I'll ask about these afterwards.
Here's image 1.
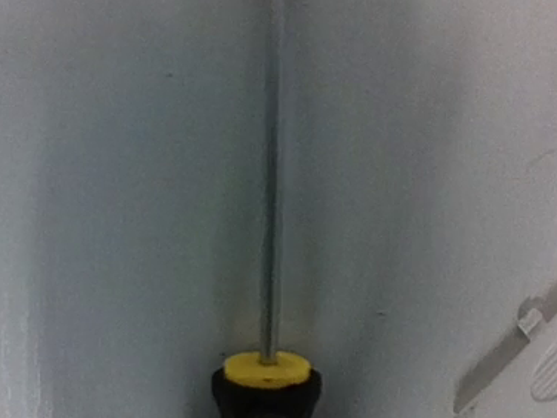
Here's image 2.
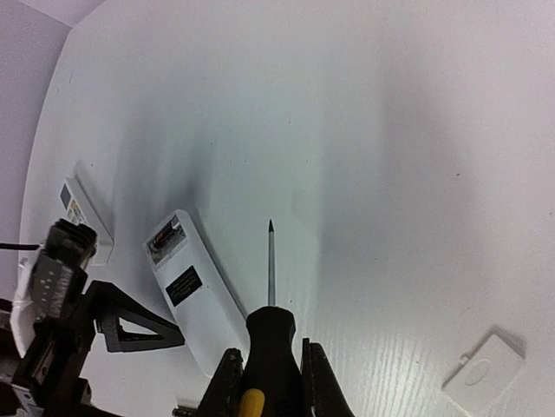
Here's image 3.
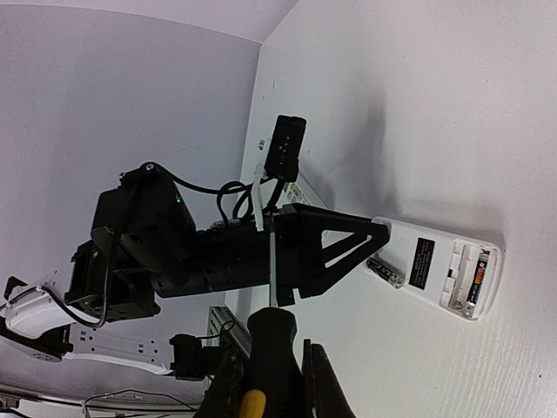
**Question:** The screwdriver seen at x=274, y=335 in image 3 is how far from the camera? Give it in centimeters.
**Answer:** 9.1 centimetres

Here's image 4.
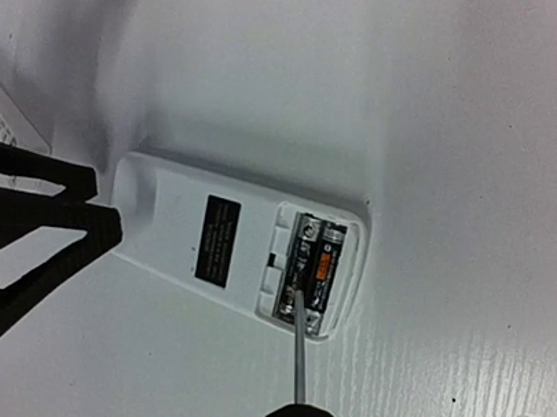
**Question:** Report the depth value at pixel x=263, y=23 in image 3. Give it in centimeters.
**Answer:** 68.8 centimetres

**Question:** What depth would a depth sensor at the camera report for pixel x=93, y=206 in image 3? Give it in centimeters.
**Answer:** 62.3 centimetres

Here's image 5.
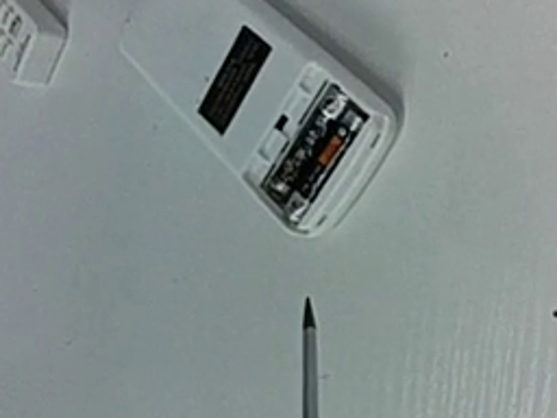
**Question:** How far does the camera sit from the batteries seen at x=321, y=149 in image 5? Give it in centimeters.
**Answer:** 24.4 centimetres

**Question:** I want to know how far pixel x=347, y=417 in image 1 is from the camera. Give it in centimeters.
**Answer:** 9.2 centimetres

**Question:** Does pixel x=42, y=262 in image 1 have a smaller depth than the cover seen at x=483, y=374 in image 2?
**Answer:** Yes

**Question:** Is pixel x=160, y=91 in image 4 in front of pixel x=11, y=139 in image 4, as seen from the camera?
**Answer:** Yes

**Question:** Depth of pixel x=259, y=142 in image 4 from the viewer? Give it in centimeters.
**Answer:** 21.1 centimetres

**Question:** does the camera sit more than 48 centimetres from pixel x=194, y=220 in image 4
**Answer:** No

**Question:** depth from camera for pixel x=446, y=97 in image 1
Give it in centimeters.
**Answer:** 8.5 centimetres

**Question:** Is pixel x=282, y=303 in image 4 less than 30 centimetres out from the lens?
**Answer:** Yes

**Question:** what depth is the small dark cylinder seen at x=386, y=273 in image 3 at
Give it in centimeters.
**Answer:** 23.3 centimetres

